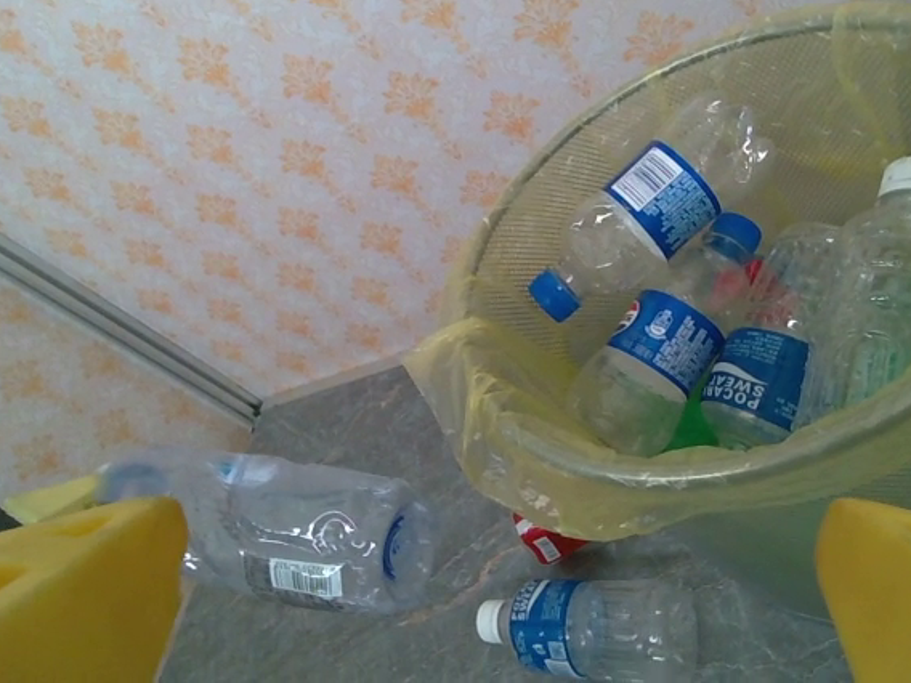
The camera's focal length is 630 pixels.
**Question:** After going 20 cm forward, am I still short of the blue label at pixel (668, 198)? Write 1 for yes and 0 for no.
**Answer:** 1

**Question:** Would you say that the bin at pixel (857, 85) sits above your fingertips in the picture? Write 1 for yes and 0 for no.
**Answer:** 1

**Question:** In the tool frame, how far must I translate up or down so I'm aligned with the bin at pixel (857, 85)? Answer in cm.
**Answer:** up 2.9 cm

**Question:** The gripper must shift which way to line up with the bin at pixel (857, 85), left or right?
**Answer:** right

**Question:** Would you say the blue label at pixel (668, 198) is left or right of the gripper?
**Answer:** right

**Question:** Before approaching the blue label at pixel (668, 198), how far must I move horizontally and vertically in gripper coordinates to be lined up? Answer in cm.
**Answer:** right 8.9 cm, down 3.0 cm

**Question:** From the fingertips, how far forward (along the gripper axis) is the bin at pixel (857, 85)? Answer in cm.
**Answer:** 26.1 cm

